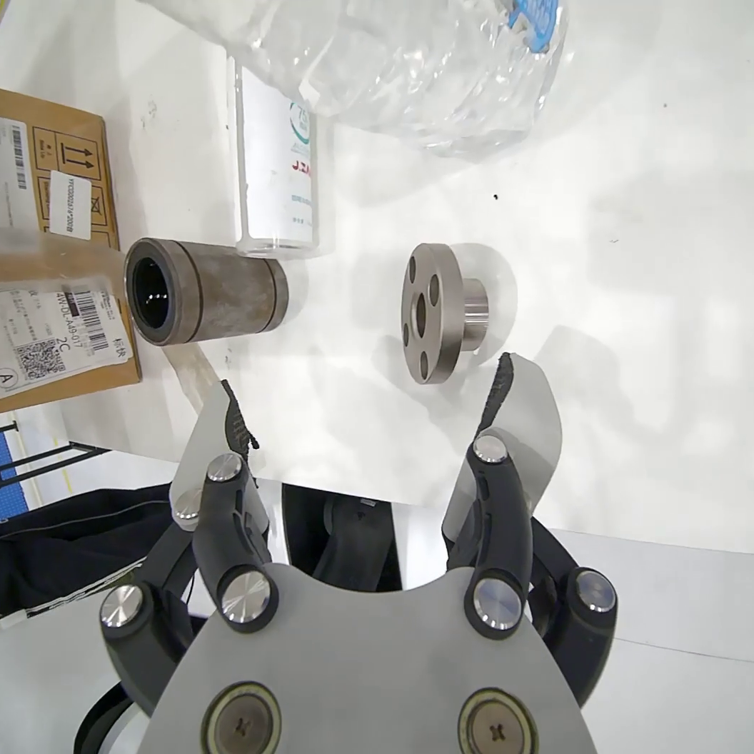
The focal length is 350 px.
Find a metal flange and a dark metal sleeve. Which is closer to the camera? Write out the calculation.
Metal flange: at (439, 313), depth ≈ 11.8 cm
Dark metal sleeve: at (203, 288), depth ≈ 16.2 cm
Depths: 11.8 < 16.2
Closer: metal flange
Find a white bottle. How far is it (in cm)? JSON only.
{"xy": [282, 178], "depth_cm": 16.2}
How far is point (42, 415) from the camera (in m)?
0.551
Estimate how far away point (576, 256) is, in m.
0.130
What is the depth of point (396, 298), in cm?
17.3
